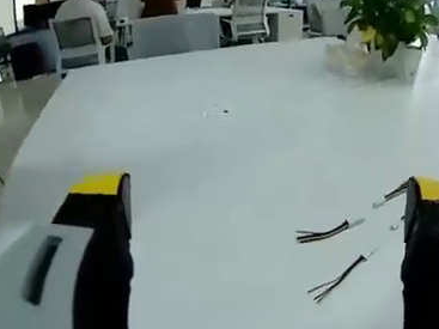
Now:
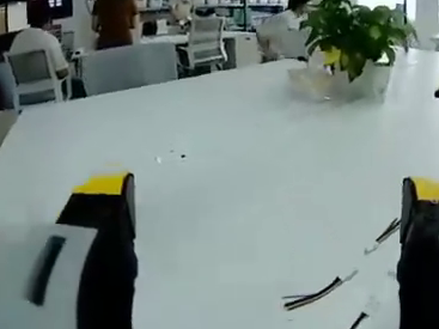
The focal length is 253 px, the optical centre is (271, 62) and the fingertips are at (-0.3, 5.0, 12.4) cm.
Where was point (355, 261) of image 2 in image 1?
[364, 211]
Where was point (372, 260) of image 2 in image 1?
[378, 213]
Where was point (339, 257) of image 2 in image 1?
[349, 207]
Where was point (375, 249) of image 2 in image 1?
[382, 204]
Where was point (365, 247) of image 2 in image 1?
[374, 201]
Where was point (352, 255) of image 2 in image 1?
[361, 206]
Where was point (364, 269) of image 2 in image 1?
[369, 219]
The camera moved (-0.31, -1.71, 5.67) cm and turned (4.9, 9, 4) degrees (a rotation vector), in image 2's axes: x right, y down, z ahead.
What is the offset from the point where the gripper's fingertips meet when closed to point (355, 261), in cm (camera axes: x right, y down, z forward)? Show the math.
Same point in image 1: (364, 211)
Lens distortion: too large to triangulate
Estimated depth: about 21.8 cm
Right of the camera: about 10.0 cm
Down from the camera: about 23.5 cm
Offset = (right, down, depth) - fingertips = (10.0, 23.5, 21.8) - (-0.3, 5.0, 12.4) = (10.3, 18.5, 9.4) cm
If I closed now, would that point be between the fingertips? no
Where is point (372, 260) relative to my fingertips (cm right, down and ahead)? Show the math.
Same point in image 1: (378, 213)
Lens distortion: too large to triangulate
Estimated depth: about 21.4 cm
Right of the camera: about 12.0 cm
Down from the camera: about 23.5 cm
Offset = (right, down, depth) - fingertips = (12.0, 23.5, 21.4) - (-0.3, 5.0, 12.4) = (12.3, 18.5, 9.0) cm
If I closed now, would that point be between the fingertips? no
